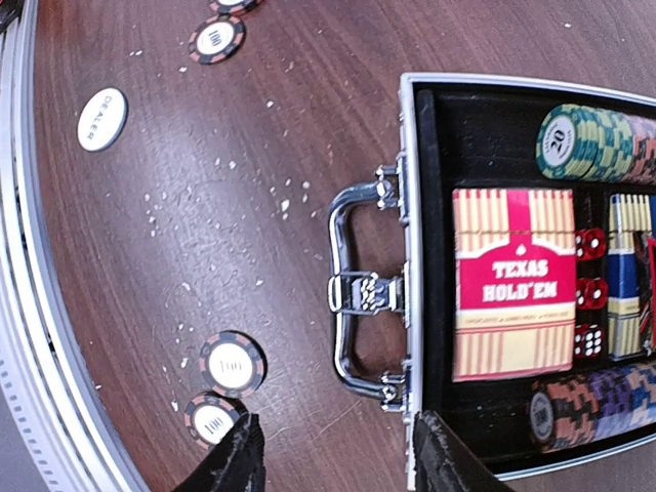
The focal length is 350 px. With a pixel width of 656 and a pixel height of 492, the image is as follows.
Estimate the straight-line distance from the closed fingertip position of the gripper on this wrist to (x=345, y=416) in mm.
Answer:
96

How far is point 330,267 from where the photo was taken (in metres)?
0.18

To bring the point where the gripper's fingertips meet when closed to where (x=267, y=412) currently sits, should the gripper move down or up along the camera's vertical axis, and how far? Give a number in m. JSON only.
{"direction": "down", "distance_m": 0.043}

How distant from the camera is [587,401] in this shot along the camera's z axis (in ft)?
0.41

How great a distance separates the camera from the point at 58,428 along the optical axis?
20.0 cm

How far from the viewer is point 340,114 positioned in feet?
0.61

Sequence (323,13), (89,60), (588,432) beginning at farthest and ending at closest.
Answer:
(89,60)
(323,13)
(588,432)

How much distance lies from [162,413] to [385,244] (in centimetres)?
17.8

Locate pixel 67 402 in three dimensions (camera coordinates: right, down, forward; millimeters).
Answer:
(-210, 125, 199)

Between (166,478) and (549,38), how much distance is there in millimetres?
401

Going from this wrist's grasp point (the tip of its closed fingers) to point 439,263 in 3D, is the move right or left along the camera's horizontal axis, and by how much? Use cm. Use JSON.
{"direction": "right", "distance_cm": 4.2}

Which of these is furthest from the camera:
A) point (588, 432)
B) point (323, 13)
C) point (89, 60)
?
point (89, 60)

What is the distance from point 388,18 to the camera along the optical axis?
184 millimetres

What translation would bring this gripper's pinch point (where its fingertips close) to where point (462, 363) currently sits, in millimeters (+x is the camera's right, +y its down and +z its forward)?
(59, 1, 56)

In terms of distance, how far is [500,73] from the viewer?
175mm

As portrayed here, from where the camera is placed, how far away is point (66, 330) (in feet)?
0.66

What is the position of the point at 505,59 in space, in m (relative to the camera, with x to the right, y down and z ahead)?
(0.106, -0.113, 0.175)

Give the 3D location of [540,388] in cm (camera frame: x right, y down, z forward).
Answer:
(10.6, 7.4, 14.6)

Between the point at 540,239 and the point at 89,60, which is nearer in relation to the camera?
the point at 540,239

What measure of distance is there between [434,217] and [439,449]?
0.09 meters

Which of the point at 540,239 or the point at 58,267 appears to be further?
the point at 58,267

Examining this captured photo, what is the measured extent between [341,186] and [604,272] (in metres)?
0.15

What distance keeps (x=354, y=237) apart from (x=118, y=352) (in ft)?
0.57

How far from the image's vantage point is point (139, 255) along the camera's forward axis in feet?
0.64

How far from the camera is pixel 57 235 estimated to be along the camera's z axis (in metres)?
0.20

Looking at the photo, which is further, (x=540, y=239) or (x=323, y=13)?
(x=323, y=13)

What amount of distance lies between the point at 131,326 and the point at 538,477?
0.28 m
